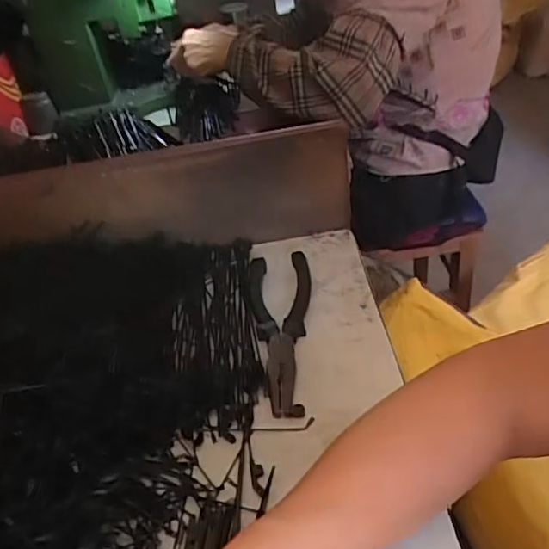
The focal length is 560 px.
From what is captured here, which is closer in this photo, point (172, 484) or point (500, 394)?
point (500, 394)

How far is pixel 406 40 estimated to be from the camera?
2.578 feet

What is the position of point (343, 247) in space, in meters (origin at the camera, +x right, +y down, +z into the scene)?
(0.072, -0.028, 0.577)

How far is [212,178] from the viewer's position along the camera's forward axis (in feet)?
1.831

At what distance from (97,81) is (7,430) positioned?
73.2 cm

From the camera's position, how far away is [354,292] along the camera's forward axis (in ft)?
1.676

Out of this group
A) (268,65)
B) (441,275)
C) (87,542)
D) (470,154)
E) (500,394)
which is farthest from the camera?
(441,275)

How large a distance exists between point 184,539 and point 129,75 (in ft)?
3.364

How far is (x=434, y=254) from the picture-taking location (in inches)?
42.01

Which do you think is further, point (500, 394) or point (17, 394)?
point (17, 394)

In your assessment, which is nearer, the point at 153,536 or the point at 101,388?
the point at 153,536

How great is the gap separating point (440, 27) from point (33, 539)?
800 millimetres

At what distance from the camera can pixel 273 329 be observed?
0.465m

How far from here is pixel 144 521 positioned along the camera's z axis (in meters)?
0.357

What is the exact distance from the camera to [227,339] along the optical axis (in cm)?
47.4

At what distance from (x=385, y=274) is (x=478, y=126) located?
12.81 inches

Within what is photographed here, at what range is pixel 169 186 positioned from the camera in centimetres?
55.6

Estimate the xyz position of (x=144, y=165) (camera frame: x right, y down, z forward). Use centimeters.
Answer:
(-12.8, -10.7, 54.5)

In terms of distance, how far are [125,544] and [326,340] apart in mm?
214

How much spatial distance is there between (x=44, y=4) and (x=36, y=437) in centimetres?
76.6

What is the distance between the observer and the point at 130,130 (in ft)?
2.794

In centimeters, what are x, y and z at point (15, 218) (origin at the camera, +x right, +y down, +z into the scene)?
(-25.9, -5.6, 55.6)

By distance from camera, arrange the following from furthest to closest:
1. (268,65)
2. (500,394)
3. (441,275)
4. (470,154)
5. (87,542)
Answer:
1. (441,275)
2. (470,154)
3. (268,65)
4. (87,542)
5. (500,394)
